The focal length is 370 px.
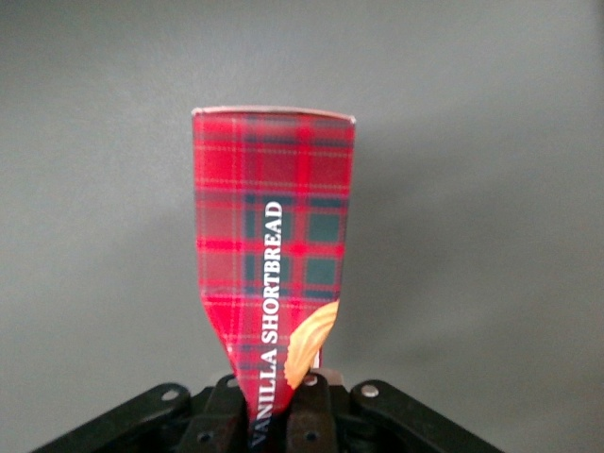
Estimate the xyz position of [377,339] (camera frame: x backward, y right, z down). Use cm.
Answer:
(-35.6, 7.0, 10.5)

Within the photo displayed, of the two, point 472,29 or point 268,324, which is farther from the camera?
point 472,29

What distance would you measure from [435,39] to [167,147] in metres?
0.237

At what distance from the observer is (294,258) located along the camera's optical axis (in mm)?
104

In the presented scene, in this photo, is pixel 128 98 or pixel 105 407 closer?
pixel 128 98

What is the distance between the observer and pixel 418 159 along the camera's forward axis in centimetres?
31.5

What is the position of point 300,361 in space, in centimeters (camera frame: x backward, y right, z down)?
(-10.8, -0.1, 3.9)

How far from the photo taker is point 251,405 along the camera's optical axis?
0.110 m

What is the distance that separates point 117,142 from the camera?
1.001 ft

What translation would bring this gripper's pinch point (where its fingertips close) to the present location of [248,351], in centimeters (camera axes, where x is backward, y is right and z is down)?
(5.8, -0.4, -1.8)

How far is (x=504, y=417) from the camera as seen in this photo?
0.382 meters

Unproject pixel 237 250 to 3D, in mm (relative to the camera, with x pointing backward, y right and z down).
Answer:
(-101, -19, 5)

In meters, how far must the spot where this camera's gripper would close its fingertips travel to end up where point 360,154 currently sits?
0.200

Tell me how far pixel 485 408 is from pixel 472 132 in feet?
0.920

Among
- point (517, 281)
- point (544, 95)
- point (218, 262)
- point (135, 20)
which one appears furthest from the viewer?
point (517, 281)

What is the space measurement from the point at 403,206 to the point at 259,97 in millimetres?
155

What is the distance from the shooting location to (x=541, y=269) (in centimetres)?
34.3

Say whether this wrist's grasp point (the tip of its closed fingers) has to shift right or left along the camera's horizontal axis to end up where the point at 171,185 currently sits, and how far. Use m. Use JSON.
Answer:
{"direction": "left", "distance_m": 0.103}

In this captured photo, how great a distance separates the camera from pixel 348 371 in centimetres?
36.3

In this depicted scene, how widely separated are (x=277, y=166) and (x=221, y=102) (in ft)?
0.756

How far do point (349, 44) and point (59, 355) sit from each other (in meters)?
0.387

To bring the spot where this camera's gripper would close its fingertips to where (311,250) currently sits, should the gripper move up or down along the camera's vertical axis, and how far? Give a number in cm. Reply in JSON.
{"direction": "up", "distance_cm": 4.7}

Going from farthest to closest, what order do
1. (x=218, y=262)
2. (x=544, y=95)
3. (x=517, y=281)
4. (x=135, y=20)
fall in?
(x=517, y=281) > (x=544, y=95) > (x=135, y=20) > (x=218, y=262)

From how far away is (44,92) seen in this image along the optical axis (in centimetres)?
29.4

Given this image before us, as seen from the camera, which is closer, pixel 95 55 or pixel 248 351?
pixel 248 351

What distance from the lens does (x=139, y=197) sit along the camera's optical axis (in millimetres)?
316

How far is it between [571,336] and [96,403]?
478 mm
